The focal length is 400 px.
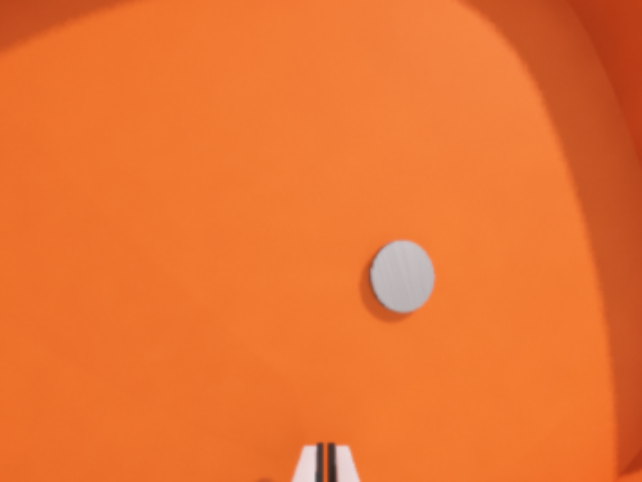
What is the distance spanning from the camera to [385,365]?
0.095 m

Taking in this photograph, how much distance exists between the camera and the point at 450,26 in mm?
118

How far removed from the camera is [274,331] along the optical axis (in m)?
0.088

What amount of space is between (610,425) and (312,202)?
6.03 inches

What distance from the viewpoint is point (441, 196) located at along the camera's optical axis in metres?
0.106

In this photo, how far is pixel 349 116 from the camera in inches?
3.97

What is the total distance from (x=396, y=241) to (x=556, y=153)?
0.080m

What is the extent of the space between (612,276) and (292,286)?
0.427 feet

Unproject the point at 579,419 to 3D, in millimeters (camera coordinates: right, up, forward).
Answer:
(99, -63, 117)

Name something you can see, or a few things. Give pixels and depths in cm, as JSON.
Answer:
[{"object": "tray", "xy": [218, 288], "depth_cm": 8.5}, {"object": "coin", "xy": [401, 276], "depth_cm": 9.7}]

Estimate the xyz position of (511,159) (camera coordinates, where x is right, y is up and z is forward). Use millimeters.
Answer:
(61, 28, 118)

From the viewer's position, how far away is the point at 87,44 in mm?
82

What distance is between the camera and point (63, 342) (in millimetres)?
73

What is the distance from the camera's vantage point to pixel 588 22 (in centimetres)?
14.8
